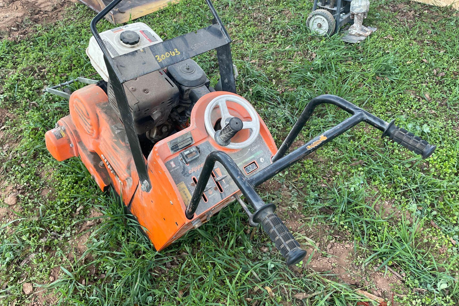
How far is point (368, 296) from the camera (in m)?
2.33
